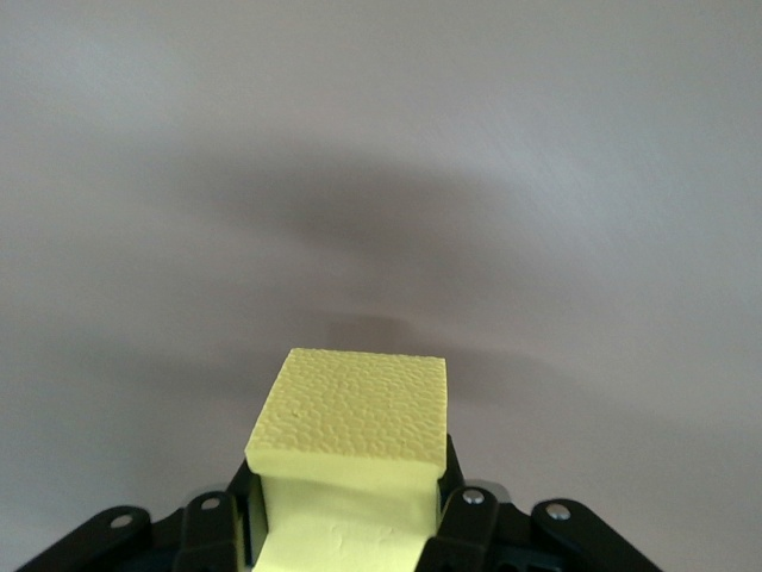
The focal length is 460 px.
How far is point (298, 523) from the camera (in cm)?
13.0
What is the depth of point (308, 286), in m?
0.230
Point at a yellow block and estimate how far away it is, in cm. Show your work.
Position in the image: (348, 446)
Endpoints: (248, 460), (445, 460)
Size in pixels = 445 - 248 = 197 px
Actual size ≈ 5.4 cm
Distance = focal length * actual size / size in pixels = 460 * 5.4 / 197 = 12.6 cm
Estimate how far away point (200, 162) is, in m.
0.225
